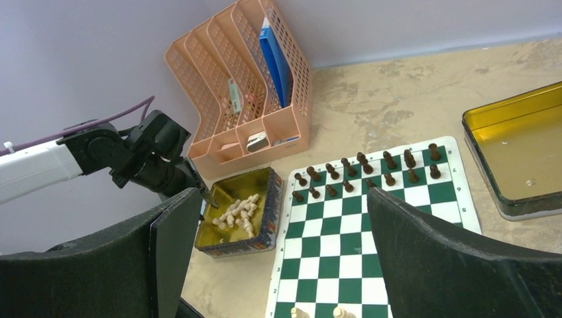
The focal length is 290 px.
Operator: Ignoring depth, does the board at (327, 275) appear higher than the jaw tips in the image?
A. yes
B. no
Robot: B. no
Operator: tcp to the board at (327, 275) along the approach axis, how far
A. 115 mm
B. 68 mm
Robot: B. 68 mm
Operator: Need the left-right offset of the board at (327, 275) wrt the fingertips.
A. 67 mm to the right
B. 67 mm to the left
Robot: A. 67 mm to the right
